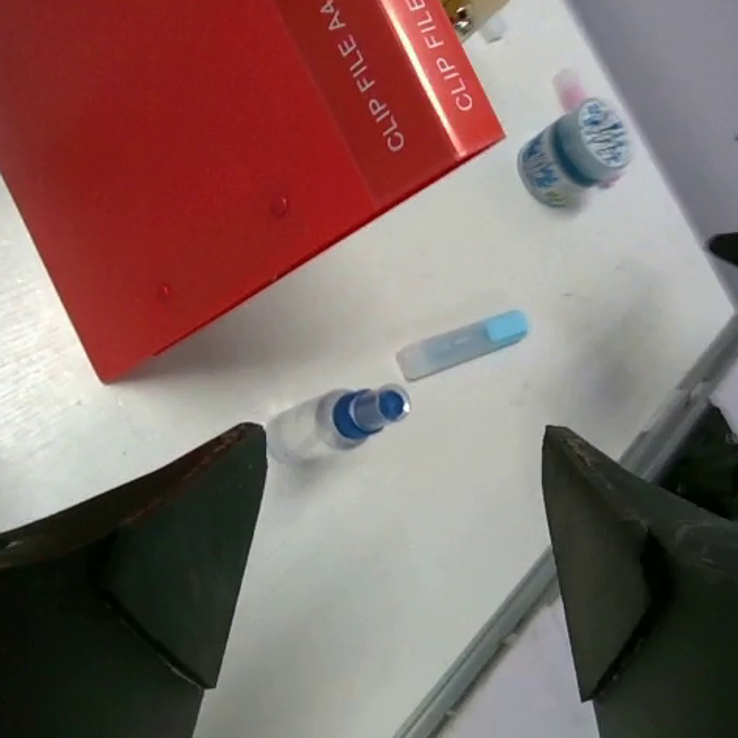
Measure the gap from the fingertips to the small bottle at pixel 329,425. Use cm. The gap is 15.2 centimetres.
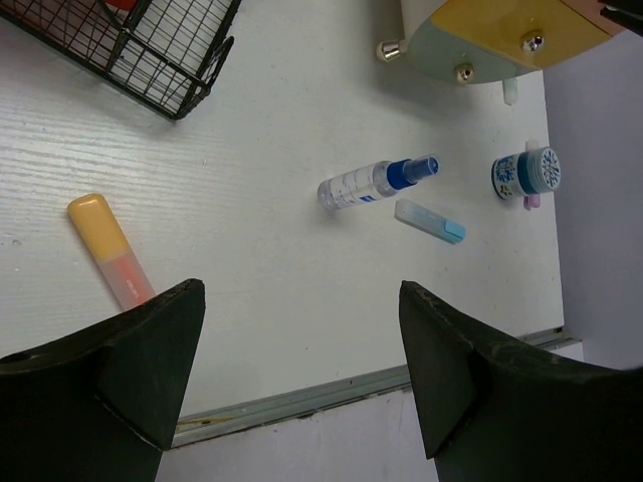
Measure the gap from the fingertips to the small bottle at pixel 378,181. Use cm. The gap is 20.1 centimetres.
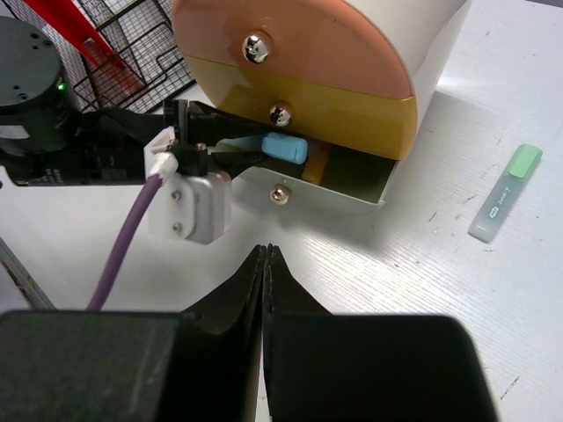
Measure the gap from the fingertips to the mint-green highlighter at pixel 493,213. Use cm. The gap is 30.1 centimetres.
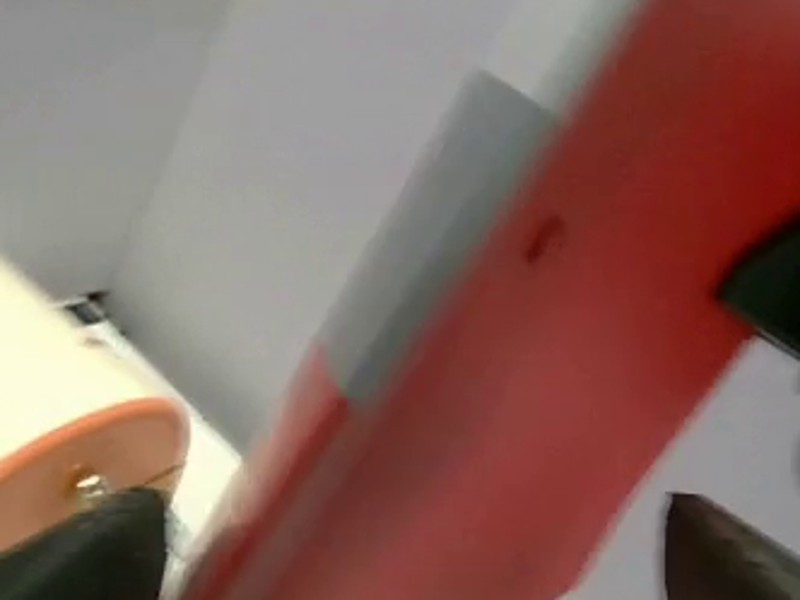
Measure the gap from the fingertips to the thin red board at pixel 401,528. Use cm. The gap is 5.7 centimetres.
